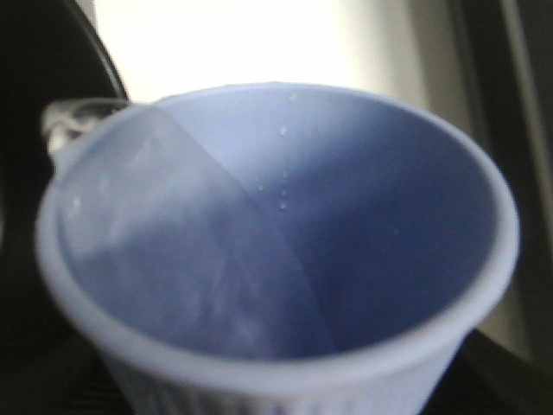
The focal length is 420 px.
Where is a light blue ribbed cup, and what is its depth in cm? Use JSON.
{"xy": [286, 258], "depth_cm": 13.1}
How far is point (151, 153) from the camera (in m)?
0.099
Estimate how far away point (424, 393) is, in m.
0.066
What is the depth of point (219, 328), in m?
0.119
